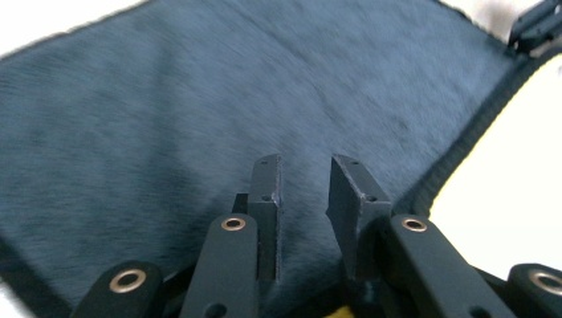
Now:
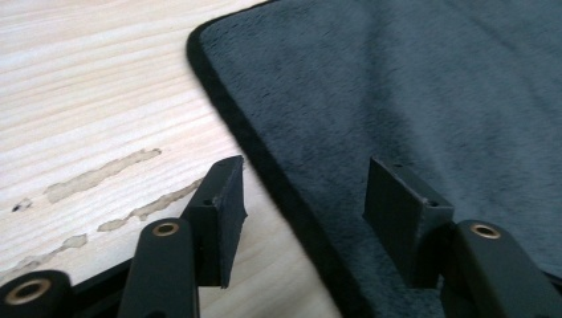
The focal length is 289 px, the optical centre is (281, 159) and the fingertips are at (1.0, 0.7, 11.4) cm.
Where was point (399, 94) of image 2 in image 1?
[192, 140]
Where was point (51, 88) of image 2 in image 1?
out of view
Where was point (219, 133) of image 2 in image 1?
out of view
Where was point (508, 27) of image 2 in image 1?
[303, 36]
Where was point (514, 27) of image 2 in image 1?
[309, 35]
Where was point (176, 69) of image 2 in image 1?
out of view
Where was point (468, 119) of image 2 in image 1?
[264, 148]
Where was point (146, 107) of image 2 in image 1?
out of view
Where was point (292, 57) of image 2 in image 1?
[59, 121]
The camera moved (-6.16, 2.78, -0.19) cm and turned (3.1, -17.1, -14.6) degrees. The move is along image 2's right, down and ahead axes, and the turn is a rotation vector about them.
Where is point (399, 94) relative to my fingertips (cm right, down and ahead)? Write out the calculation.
In image 1: (192, 140)
Lens distortion: small
Corrected for the turn = (192, 140) rotated by (-3.1, 17.1, 14.6) degrees = (285, 146)
Parallax in x = 285 - 399 = -114 px
Pixels from centre = 285 - 281 = 4 px
Depth = (focal length * move right - pixels from centre * move ahead) / parallax = (289 * (-6.16) - 4 * (-0.19)) / (-114) = (-1780.24 - (-0.76)) / (-114) = -1779.48 / (-114) = 15.6 cm
Right of the camera = (x - centre x) * depth / focal length = (399 - 281) * 15.6 / 289 = 6.4 cm
Down from the camera = (y - centre y) * depth / focal length = (94 - 159) * 15.6 / 289 = -3.5 cm
Offset = (right, down, depth) - fingertips = (6.4, -3.5, 15.6) - (1.0, 0.7, 11.4) = (5.4, -4.2, 4.2) cm
If I closed now, would that point be between the fingertips? no
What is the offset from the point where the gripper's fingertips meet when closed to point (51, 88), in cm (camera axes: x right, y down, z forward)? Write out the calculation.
In image 1: out of view, so can't triangulate
Depth by eye ~ 13.9 cm
Right of the camera ~ -11.2 cm
Down from the camera ~ -3.5 cm
Offset = (right, down, depth) - fingertips = (-11.2, -3.5, 13.9) - (1.0, 0.7, 11.4) = (-12.2, -4.2, 2.5) cm
If I closed now, would that point be between the fingertips? no
